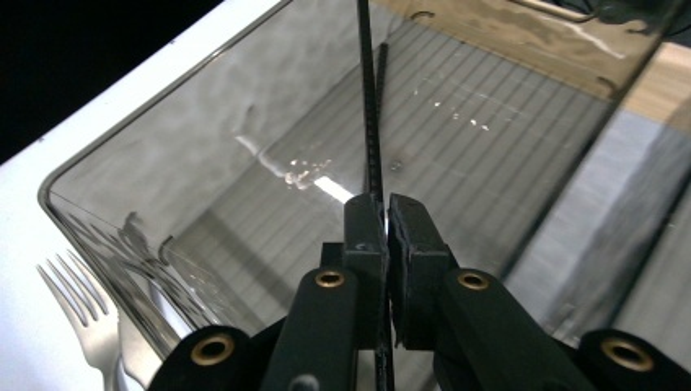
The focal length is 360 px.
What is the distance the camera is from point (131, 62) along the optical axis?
12.43 inches

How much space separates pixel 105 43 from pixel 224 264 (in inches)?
9.52

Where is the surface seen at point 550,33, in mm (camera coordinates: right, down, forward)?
(129, -102, 222)

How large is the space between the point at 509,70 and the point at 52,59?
1.145 ft

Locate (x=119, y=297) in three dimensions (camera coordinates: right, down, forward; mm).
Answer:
(-73, 33, 114)

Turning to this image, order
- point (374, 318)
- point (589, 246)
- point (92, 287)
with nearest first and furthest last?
point (374, 318) < point (589, 246) < point (92, 287)

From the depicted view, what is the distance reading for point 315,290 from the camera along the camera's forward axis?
0.07m

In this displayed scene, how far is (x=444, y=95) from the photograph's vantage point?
230 mm

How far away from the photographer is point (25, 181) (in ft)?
0.81

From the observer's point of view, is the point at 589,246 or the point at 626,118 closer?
the point at 589,246

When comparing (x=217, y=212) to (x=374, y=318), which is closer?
(x=374, y=318)

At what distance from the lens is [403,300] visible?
7.4 cm

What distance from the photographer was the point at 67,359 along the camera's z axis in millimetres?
185

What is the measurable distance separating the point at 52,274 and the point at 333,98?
203mm

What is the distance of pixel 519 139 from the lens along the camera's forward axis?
0.678 feet

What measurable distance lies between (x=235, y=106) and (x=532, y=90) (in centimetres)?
18.0

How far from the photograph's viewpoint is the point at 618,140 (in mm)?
196
